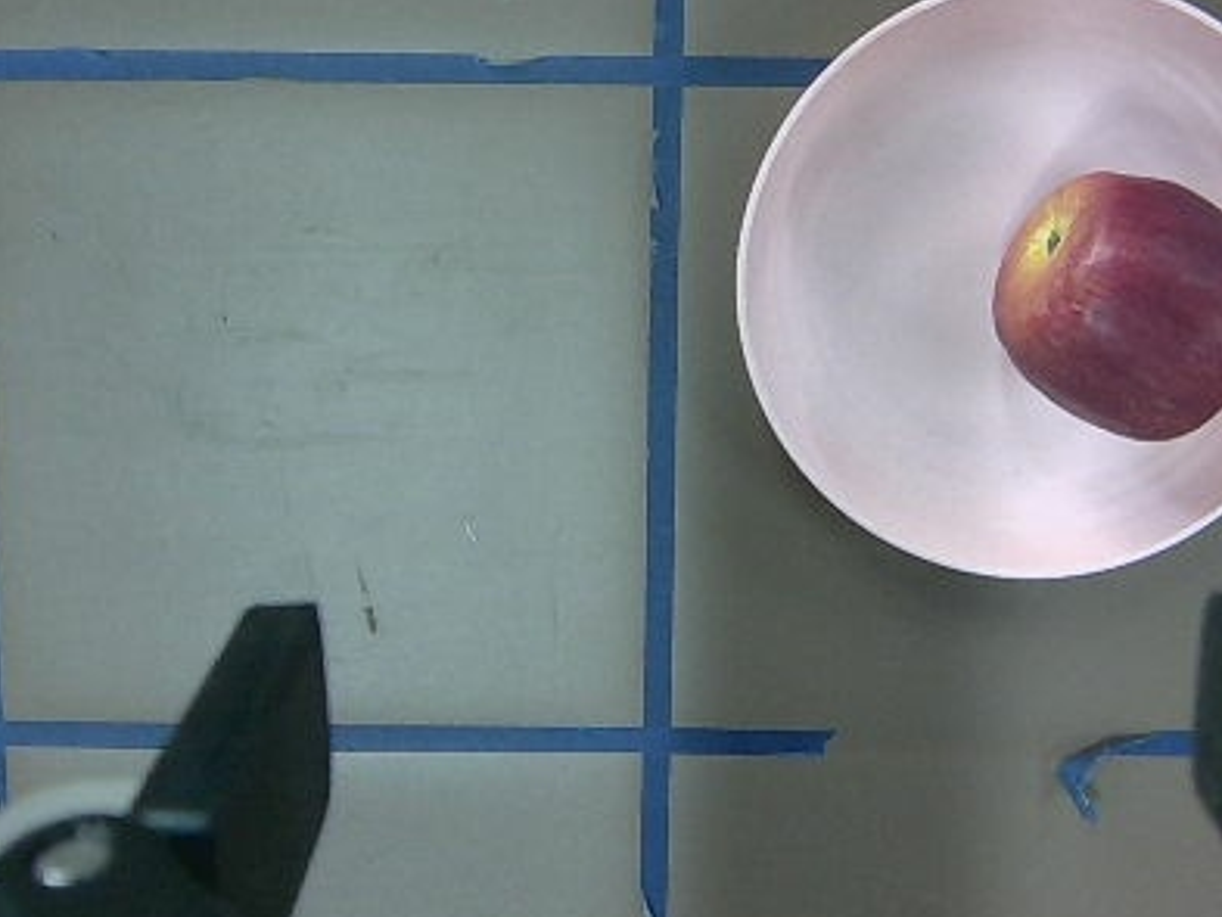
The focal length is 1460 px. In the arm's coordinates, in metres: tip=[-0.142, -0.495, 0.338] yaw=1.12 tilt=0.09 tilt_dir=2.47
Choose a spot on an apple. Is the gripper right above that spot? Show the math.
Apple: pixel (1133, 299)
Where the gripper would land: (691, 283)
Error right in the image ~ 0.125 m
Error up in the image ~ 0.003 m
Image right, in the arm's axes = (cos(yaw), sin(yaw)) = (cos(1.12), sin(1.12)) = (0.436, 0.900)
Image up, in the arm's axes = (-sin(yaw), cos(yaw)) = (-0.900, 0.436)
Move = error right * image right + error up * image up = 0.125 * (0.436, 0.900) + 0.003 * (-0.900, 0.436) = (0.052, 0.114) m
New position = tip + move = (-0.142, -0.495) + (0.052, 0.114) = (-0.090, -0.381) m
Distance to move = sqrt(0.052**2 + 0.114**2) = 0.125 m
Lined up (within 0.02 m)? 0.125 >= 0.02, so no
